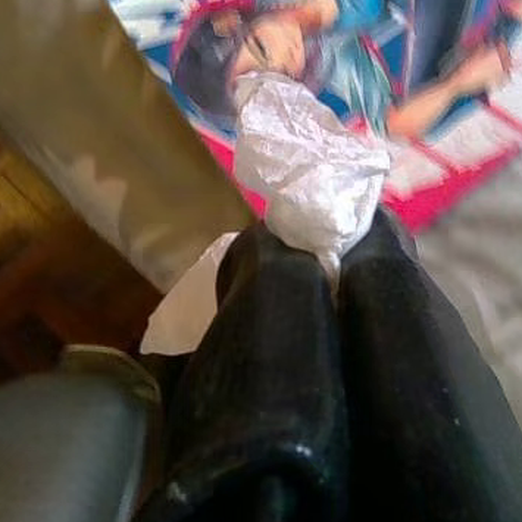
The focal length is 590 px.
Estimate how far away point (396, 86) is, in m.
0.225
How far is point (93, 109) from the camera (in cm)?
24.2
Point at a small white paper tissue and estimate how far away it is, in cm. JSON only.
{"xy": [318, 174], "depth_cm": 7.9}
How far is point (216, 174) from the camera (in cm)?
23.8
